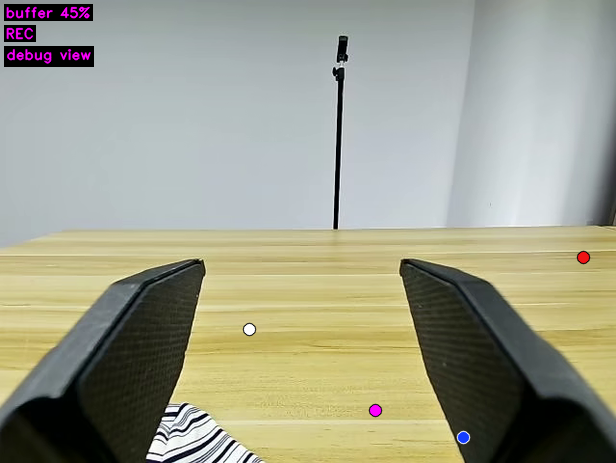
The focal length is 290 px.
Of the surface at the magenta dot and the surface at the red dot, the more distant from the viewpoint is the surface at the red dot.
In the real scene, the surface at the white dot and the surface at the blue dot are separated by 345 millimeters, point to point.
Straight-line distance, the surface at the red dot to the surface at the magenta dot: 713 millimeters.
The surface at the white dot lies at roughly 388 millimeters from the camera.
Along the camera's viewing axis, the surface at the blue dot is 69 millimeters out.
